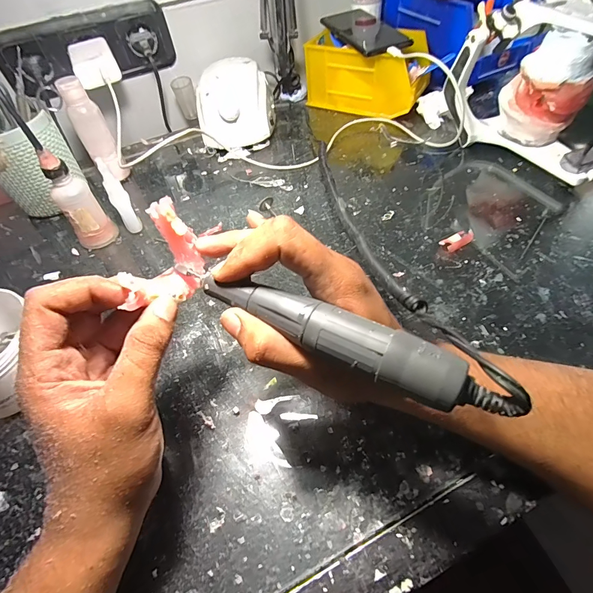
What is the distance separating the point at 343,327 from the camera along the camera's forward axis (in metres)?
0.169

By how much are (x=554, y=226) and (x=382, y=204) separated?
0.182 meters

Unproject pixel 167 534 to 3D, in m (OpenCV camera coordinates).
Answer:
(-0.085, 0.157, 0.236)

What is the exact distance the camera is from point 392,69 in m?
0.484

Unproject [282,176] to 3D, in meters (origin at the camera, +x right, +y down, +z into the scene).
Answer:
(-0.018, -0.158, 0.472)

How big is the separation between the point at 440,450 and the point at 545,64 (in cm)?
40.0

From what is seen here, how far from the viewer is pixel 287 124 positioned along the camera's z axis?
21.91 inches

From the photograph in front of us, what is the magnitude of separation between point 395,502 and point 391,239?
0.253m

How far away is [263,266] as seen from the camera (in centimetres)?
18.5

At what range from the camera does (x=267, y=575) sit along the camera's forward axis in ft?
0.717

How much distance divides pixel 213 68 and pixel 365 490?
1.835ft

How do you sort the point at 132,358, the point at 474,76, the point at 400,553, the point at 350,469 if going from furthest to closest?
the point at 474,76 → the point at 350,469 → the point at 400,553 → the point at 132,358

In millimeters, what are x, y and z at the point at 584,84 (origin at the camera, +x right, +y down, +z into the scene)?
(295, -217, 366)

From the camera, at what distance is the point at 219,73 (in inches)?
19.78

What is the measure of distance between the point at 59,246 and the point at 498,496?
1.605 ft

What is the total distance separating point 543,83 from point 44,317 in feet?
1.619

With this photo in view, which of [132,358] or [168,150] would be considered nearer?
[132,358]

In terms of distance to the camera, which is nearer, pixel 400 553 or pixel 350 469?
pixel 400 553

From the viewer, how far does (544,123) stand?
0.408 metres

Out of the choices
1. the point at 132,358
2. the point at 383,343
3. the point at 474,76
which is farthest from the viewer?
the point at 474,76

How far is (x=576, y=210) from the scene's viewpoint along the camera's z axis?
391 mm

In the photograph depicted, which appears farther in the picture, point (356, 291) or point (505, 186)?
point (505, 186)

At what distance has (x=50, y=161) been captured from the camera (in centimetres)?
34.2
